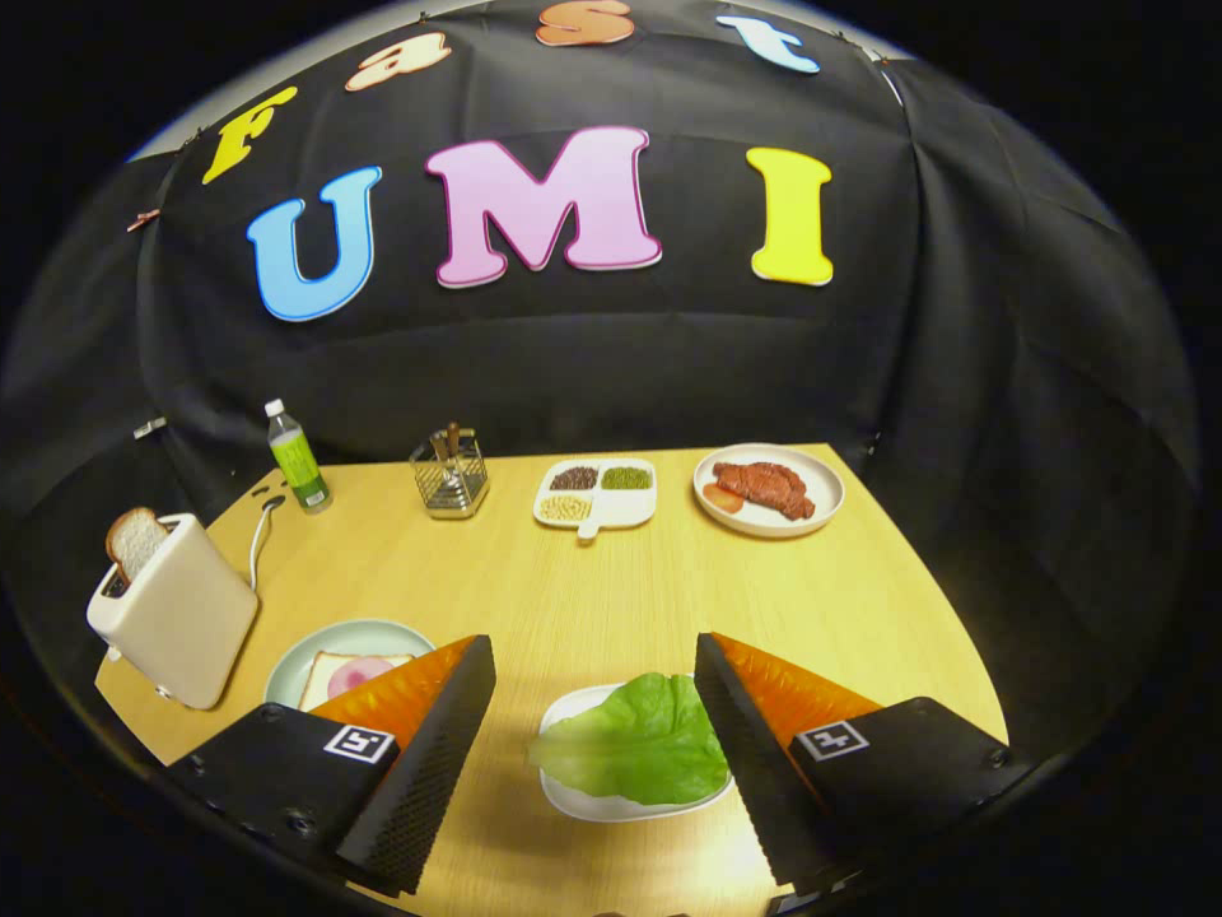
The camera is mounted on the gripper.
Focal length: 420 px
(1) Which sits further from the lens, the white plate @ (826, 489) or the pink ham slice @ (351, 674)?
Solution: white plate
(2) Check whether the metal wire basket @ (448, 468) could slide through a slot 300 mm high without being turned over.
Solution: Yes.
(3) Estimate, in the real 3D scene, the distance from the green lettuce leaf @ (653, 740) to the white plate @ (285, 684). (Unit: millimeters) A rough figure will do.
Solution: 327
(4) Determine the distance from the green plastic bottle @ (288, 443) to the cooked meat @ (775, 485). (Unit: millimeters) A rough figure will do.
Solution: 709
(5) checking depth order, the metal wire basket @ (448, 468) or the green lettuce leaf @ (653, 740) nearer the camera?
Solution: green lettuce leaf
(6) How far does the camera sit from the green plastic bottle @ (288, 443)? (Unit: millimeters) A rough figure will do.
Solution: 512
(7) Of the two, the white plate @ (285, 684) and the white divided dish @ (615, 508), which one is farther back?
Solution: white divided dish
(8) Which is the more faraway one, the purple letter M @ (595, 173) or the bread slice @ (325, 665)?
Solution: purple letter M
